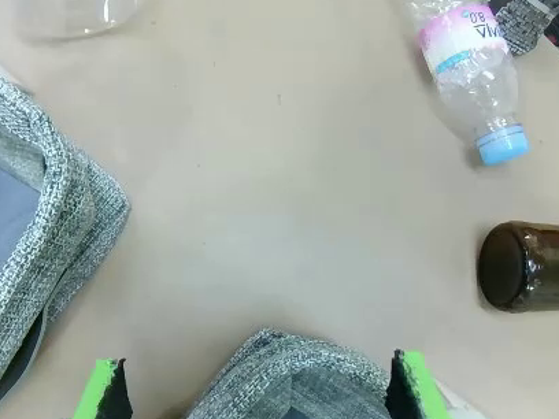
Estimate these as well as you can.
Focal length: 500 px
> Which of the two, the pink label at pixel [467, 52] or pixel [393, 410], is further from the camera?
The pink label at pixel [467, 52]
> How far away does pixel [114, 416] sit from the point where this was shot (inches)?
4.5 inches
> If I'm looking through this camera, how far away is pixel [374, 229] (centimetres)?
28.7 centimetres
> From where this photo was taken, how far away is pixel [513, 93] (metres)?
0.283 metres
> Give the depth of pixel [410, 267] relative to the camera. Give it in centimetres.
28.8 centimetres
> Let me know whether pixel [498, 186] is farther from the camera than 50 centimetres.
No
